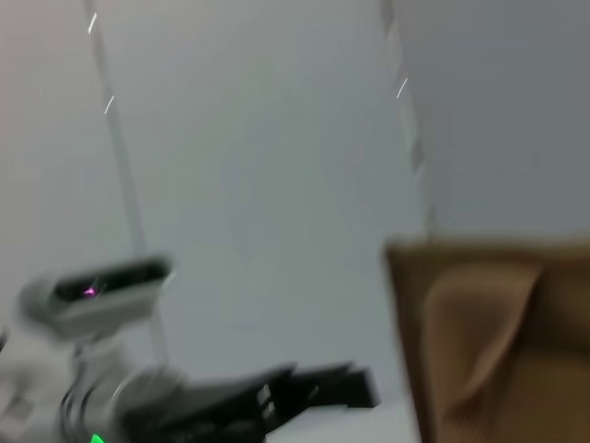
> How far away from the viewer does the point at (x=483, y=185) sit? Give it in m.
0.928 m.
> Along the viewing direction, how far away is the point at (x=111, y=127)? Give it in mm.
904 mm.
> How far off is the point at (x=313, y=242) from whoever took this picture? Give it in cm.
99.0 cm.
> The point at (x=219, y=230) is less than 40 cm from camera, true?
No.
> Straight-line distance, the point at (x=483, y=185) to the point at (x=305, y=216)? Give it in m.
0.234 m.
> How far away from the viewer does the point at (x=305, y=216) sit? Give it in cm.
98.8 cm.
